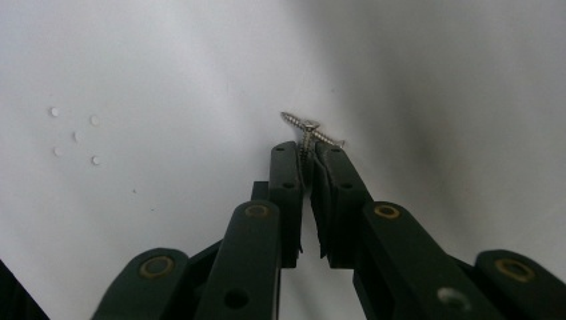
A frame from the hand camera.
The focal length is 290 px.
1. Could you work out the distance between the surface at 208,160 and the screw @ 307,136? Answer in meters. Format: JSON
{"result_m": 0.038}
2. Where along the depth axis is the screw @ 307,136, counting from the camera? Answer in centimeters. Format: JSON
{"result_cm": 10.5}
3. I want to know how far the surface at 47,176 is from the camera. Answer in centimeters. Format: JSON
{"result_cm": 11.0}
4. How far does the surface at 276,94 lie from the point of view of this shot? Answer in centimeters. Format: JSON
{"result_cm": 10.3}
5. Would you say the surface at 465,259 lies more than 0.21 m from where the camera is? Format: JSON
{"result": false}
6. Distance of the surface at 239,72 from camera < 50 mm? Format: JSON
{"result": false}
